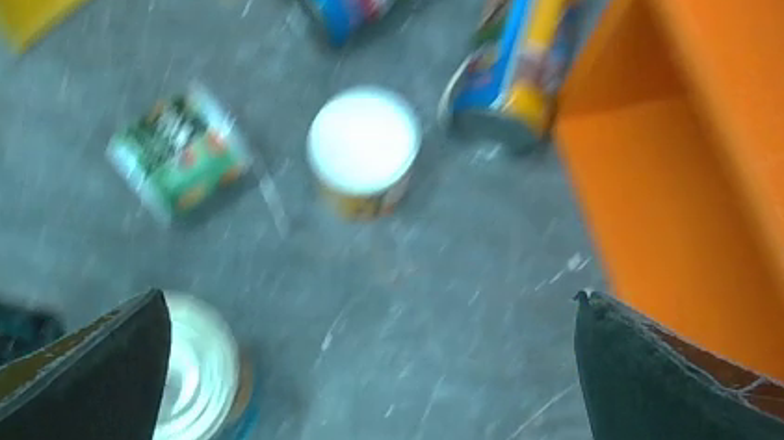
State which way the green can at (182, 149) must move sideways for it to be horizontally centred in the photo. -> right
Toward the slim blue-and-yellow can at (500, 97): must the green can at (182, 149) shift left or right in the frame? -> right
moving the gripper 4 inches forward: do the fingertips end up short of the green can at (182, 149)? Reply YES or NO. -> YES
